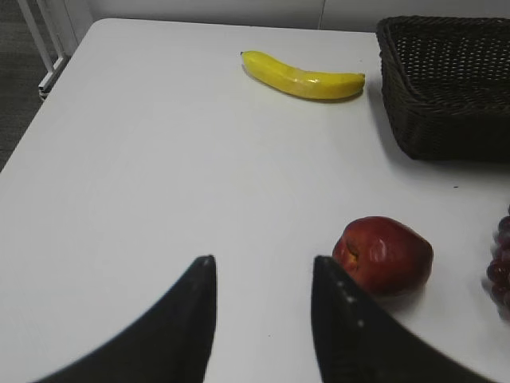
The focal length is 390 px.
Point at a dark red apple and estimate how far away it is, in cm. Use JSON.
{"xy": [381, 253], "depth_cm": 31.3}
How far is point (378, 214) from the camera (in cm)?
42.1
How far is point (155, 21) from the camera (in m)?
0.672
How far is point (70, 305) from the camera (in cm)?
34.3
